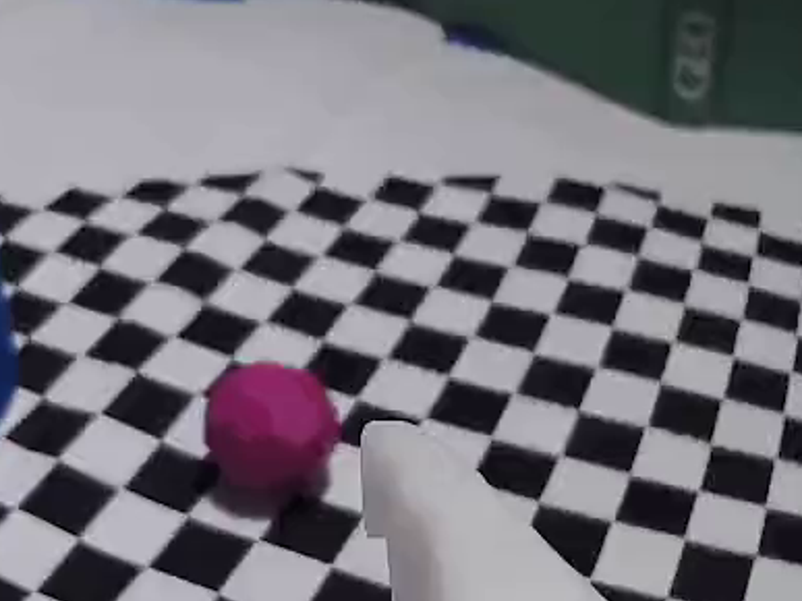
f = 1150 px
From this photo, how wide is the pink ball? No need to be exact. Approximately 3 cm.
